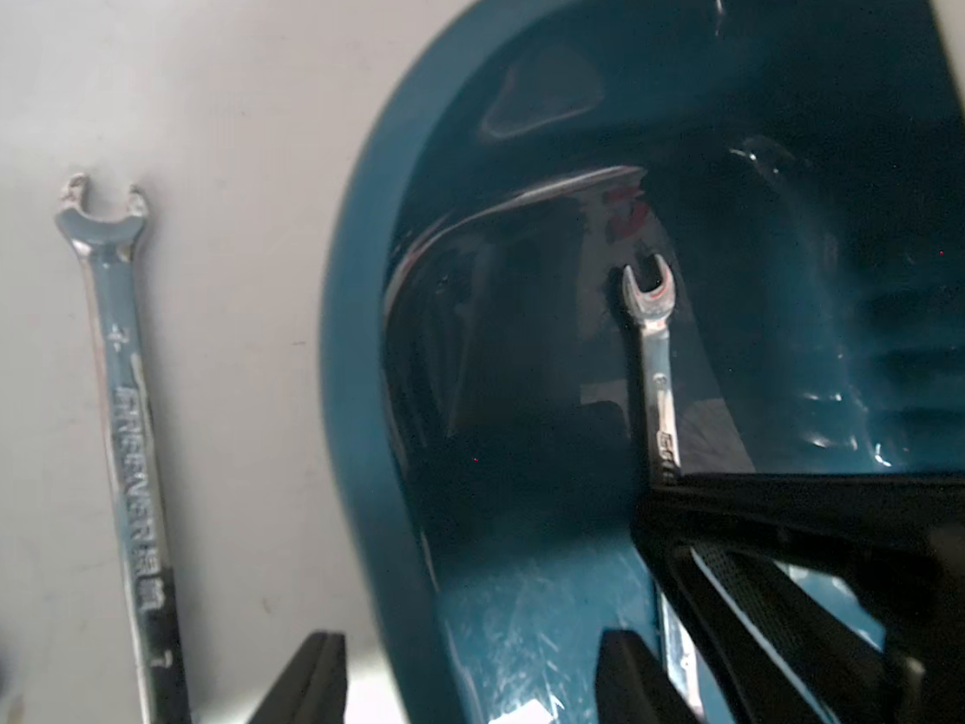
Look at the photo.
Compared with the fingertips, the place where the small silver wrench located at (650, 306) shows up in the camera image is higher.
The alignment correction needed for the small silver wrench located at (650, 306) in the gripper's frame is 4.1 centimetres right and 2.9 centimetres up.
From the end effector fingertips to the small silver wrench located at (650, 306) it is 8.0 centimetres.
